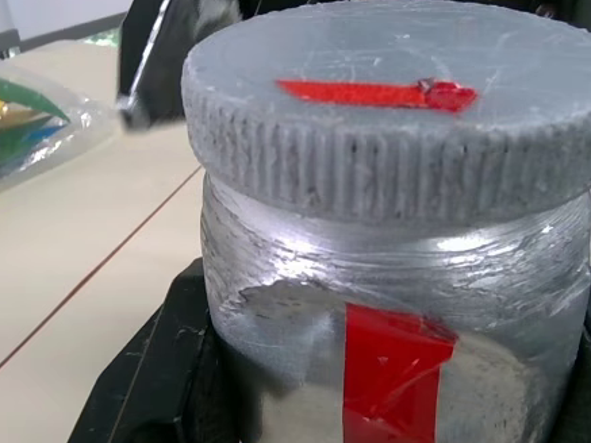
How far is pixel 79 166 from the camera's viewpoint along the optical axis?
45.1 cm

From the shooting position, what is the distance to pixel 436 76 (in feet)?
0.190

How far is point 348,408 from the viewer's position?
2.39 inches

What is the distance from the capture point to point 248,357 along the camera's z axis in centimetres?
6.6

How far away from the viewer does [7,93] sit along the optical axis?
0.399 meters

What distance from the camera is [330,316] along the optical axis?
0.057 m

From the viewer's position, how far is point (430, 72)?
2.32 inches

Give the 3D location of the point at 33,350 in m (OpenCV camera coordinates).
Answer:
(-0.134, 0.066, 0.278)

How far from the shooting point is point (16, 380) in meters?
0.262

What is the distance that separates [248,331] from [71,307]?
0.273m

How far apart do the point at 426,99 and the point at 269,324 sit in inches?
1.18

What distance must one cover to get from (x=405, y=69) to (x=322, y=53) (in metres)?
0.011

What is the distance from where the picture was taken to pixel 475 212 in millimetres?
51

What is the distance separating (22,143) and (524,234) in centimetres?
40.8

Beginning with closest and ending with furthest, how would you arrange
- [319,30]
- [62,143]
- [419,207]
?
[419,207], [319,30], [62,143]

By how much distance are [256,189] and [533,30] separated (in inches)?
1.68

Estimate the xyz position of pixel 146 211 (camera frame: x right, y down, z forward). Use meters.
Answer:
(-0.108, -0.008, 0.394)

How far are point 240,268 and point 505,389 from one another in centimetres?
3.3

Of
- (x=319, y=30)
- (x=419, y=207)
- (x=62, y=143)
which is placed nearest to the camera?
(x=419, y=207)

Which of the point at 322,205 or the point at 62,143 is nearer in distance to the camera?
the point at 322,205

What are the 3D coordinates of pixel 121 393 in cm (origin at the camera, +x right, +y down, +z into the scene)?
(-2.0, 2.0, 6.2)

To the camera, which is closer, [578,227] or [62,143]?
[578,227]
